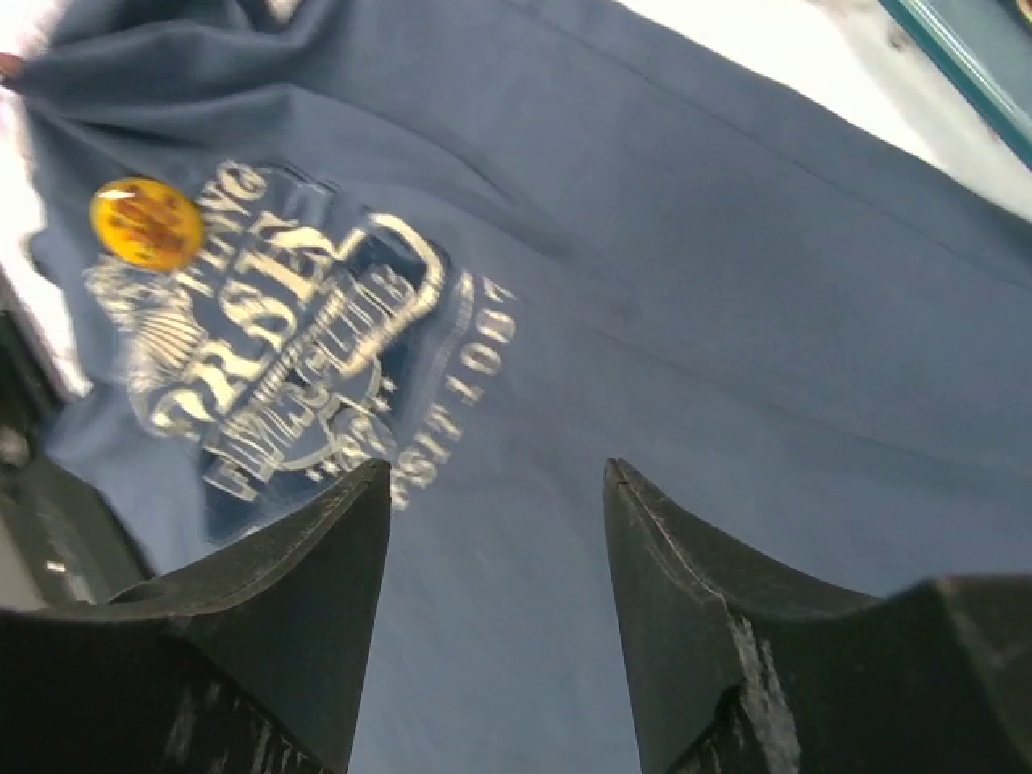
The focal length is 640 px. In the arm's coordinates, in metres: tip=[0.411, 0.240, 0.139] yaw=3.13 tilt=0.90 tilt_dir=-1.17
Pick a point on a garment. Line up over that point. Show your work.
Garment: at (528, 242)
Where the gripper would land: (634, 419)
Gap right in the image ≈ -0.046 m
Gap up in the image ≈ 0.073 m
Image right, in the arm's axes = (cos(yaw), sin(yaw)) = (cos(3.13), sin(3.13)) = (-1.000, 0.012)
Image up, in the arm's axes = (-sin(yaw), cos(yaw)) = (-0.012, -1.000)
Move = gap right × image right + gap up × image up = -0.046 × (-1.000, 0.012) + 0.073 × (-0.012, -1.000) = (0.045, -0.074) m
Target = tip + move = (0.411, 0.240) + (0.045, -0.074) = (0.456, 0.166) m
Length of the move = √(0.045² + (-0.074)²) = 0.087 m
Lined up before the move (within 0.02 m)? 0.087 ≥ 0.02, so no
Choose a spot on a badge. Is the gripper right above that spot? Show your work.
Badge: at (158, 221)
Where the gripper would land: (634, 419)
Gap right in the image ≈ -0.248 m
Gap up in the image ≈ 0.097 m
Image right, in the arm's axes = (cos(yaw), sin(yaw)) = (cos(3.13), sin(3.13)) = (-1.000, 0.012)
Image up, in the arm's axes = (-sin(yaw), cos(yaw)) = (-0.012, -1.000)
Move = gap right × image right + gap up × image up = -0.248 × (-1.000, 0.012) + 0.097 × (-0.012, -1.000) = (0.247, -0.100) m
Target = tip + move = (0.411, 0.240) + (0.247, -0.100) = (0.658, 0.140) m
Length of the move = √(0.247² + (-0.100)²) = 0.266 m
Lined up (within 0.02 m)? 0.266 ≥ 0.02, so no
